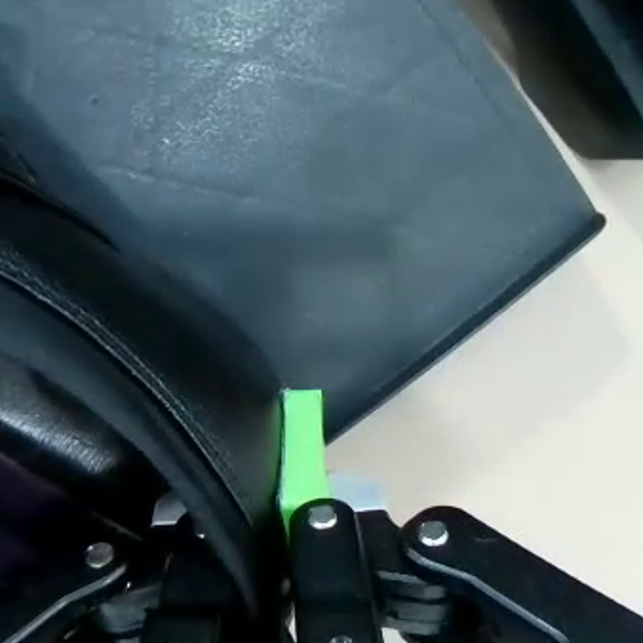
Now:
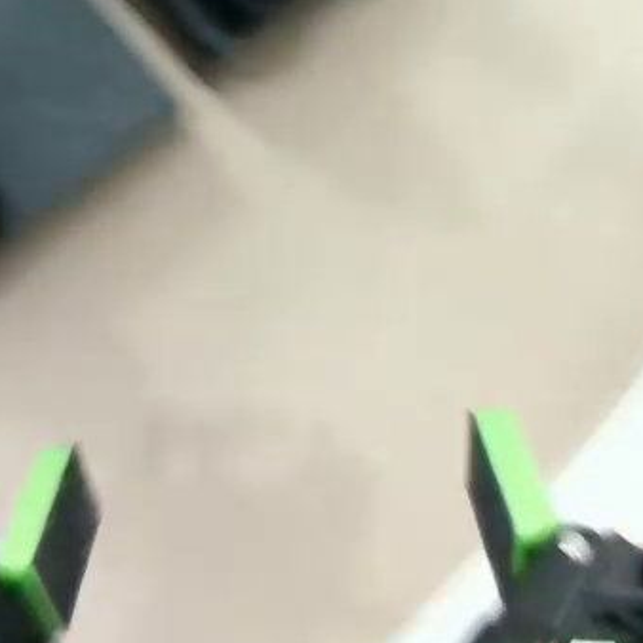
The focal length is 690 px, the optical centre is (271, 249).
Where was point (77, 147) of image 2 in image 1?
[444, 317]
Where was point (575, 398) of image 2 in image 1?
out of view
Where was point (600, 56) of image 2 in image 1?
out of view
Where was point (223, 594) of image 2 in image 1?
out of view
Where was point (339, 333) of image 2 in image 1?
out of view
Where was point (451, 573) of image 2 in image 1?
out of view
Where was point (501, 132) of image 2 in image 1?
out of view
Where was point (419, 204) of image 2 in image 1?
out of view
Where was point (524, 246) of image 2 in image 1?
out of view
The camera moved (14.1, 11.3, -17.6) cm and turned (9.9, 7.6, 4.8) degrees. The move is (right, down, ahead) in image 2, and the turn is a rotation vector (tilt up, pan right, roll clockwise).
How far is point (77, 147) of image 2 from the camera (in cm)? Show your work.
Same point in image 1: (444, 317)
Lens distortion: too large to triangulate
Estimated depth ≈ 38.5 cm
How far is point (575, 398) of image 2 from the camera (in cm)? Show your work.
Same point in image 1: out of view, so can't triangulate
Estimated depth ≈ 41.4 cm
